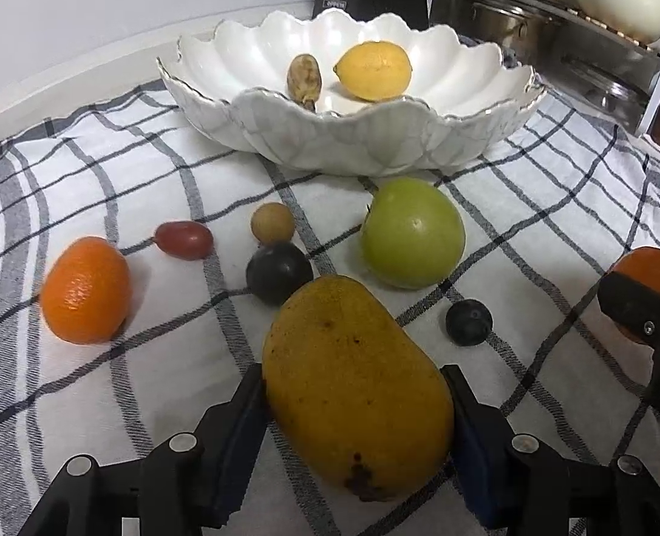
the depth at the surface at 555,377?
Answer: ~0.141 metres
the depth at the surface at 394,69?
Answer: ~0.267 metres
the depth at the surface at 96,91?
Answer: ~0.338 metres
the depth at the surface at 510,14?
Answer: ~0.405 metres
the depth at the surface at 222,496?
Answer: ~0.064 metres
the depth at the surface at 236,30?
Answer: ~0.301 metres
